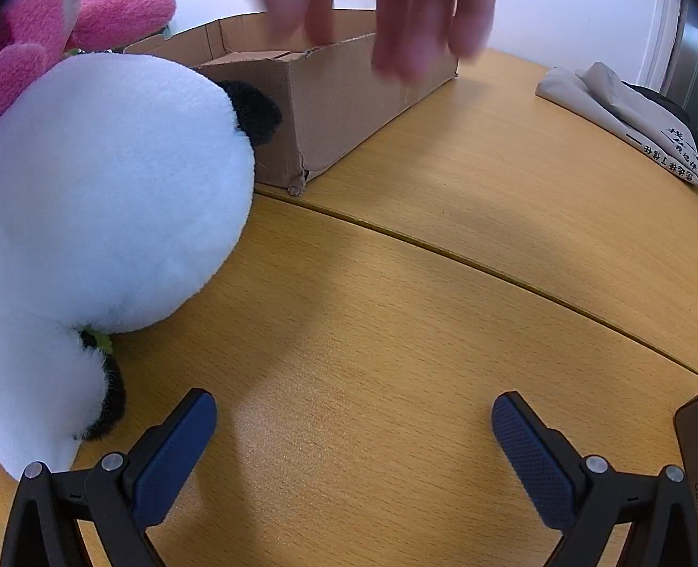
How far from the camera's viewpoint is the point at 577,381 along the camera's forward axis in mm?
112

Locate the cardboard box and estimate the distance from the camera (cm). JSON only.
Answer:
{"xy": [345, 97], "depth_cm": 17.6}

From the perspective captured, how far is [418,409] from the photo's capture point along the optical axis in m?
0.111

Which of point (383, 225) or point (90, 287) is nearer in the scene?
point (90, 287)

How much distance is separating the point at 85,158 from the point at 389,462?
13.4cm

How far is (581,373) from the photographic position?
115 mm

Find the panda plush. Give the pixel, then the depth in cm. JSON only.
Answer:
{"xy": [94, 193], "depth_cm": 6.8}

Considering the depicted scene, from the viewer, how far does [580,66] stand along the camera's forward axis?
1.681 ft

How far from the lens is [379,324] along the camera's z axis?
13.3 centimetres

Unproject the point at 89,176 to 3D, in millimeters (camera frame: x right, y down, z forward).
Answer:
(-71, -30, 66)

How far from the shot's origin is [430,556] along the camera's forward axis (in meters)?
0.077

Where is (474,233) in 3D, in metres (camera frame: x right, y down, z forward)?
(0.067, -0.027, 0.166)

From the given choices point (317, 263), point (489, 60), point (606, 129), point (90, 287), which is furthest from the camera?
point (489, 60)

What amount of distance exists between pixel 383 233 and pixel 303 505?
5.13 inches

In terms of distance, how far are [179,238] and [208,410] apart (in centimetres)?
5.8

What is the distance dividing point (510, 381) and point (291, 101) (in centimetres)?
15.9

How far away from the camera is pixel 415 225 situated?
0.169 m

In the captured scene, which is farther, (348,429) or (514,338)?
(514,338)

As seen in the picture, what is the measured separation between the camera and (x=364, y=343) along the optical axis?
128mm
